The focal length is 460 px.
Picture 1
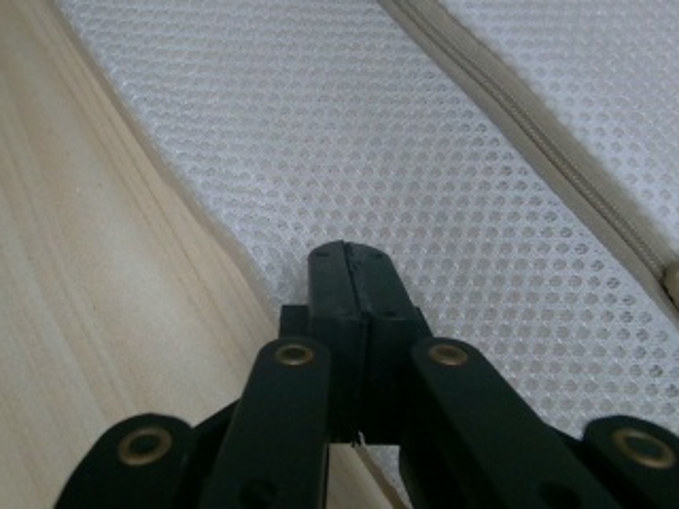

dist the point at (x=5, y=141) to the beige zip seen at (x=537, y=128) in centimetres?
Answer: 14.5 centimetres
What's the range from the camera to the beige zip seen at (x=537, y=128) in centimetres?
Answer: 12.7 centimetres
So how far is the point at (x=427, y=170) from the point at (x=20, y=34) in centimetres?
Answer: 12.4 centimetres
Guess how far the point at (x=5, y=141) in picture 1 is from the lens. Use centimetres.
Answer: 12.0 centimetres
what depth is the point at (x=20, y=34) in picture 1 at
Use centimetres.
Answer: 12.7 centimetres
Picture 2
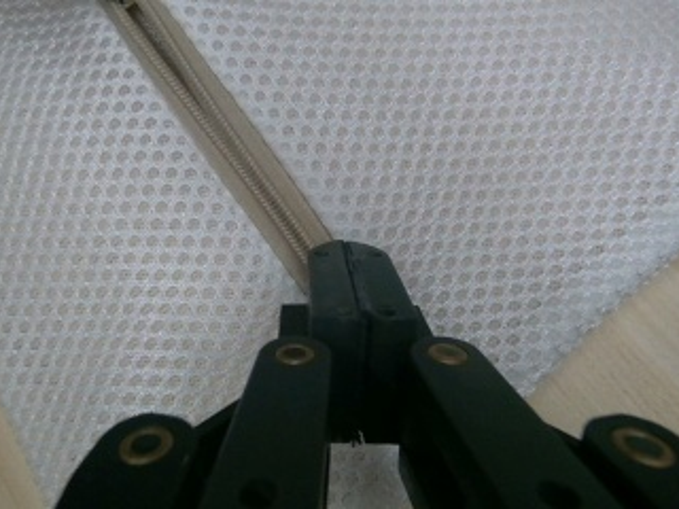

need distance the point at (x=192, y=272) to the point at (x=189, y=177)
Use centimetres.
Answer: 2.2 centimetres
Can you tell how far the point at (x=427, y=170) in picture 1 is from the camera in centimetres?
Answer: 12.3 centimetres
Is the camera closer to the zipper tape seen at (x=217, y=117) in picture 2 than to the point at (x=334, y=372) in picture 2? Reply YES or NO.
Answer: NO
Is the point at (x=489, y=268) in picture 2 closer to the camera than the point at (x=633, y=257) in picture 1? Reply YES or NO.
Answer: YES
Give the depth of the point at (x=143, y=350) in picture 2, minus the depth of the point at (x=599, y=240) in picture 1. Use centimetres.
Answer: -2.9 centimetres
